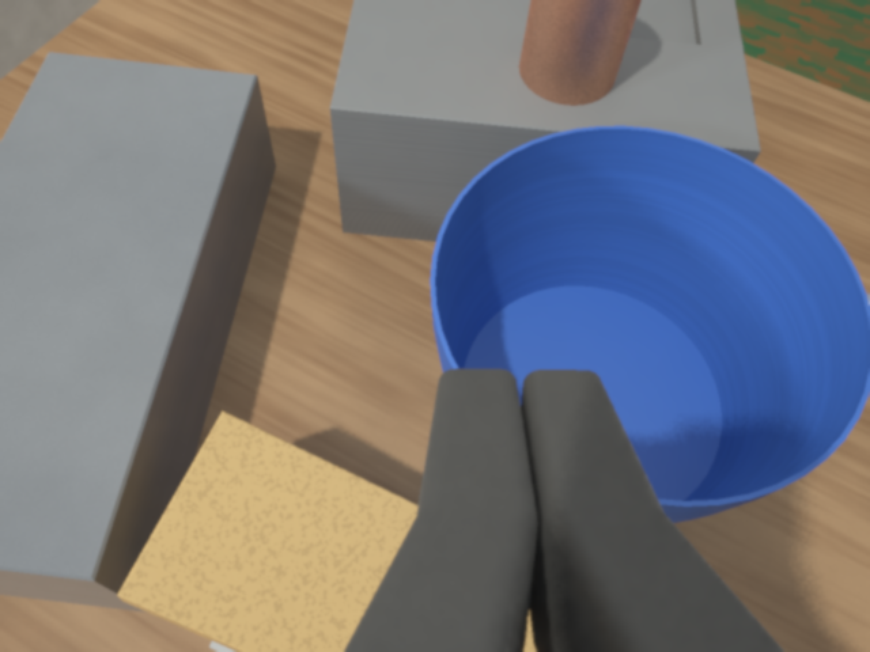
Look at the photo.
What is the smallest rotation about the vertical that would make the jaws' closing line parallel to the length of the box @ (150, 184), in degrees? 85 degrees
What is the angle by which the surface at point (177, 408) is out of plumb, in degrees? 0 degrees
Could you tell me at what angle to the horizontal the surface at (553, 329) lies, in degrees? 0 degrees
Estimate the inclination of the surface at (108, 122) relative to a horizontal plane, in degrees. 0 degrees
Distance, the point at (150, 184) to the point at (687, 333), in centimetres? 21.3cm
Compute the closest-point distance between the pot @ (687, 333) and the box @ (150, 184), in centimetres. 8.0cm
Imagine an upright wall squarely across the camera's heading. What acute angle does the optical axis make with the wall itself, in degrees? 30 degrees
